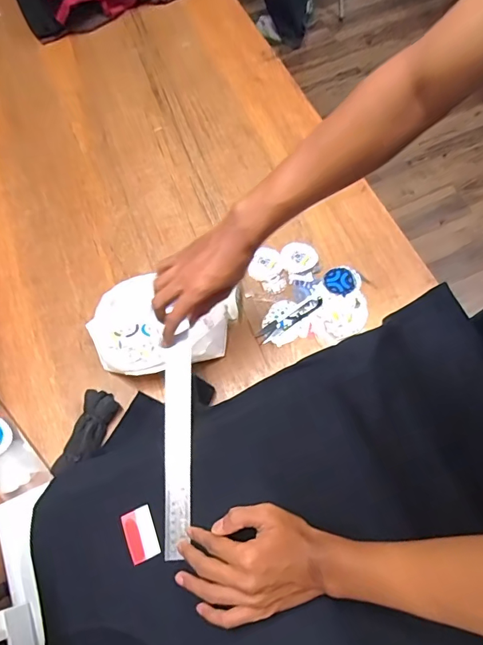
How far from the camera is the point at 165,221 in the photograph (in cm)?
79.9

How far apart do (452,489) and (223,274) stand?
0.368 metres

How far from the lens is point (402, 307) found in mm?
683

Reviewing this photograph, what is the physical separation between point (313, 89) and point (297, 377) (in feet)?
6.013

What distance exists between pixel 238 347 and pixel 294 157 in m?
0.303

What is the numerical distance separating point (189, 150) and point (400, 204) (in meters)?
1.139

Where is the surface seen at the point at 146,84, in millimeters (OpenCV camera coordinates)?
(-188, -481, 946)

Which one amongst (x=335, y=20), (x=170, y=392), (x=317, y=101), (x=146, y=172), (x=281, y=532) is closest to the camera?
(x=281, y=532)

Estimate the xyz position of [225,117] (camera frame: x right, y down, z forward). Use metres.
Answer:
(-0.028, -0.398, 0.890)

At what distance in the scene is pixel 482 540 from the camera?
335 millimetres

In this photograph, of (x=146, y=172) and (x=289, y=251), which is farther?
(x=146, y=172)

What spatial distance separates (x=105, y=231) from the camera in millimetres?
803

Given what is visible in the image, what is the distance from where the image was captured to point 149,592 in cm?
47.1

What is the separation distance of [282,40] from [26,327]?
1.977 meters

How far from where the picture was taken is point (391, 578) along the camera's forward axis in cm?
35.7

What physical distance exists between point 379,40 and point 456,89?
210.2 centimetres

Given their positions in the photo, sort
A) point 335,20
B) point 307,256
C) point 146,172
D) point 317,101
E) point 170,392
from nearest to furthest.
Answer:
1. point 170,392
2. point 307,256
3. point 146,172
4. point 317,101
5. point 335,20

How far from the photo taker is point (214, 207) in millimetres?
801

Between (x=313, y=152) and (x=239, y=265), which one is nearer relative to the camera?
(x=313, y=152)

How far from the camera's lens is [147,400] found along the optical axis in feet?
2.168

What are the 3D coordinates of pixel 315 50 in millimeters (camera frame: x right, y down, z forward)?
(350, -1256, 2093)

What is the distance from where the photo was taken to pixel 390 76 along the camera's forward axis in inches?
16.55

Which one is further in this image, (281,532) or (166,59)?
(166,59)
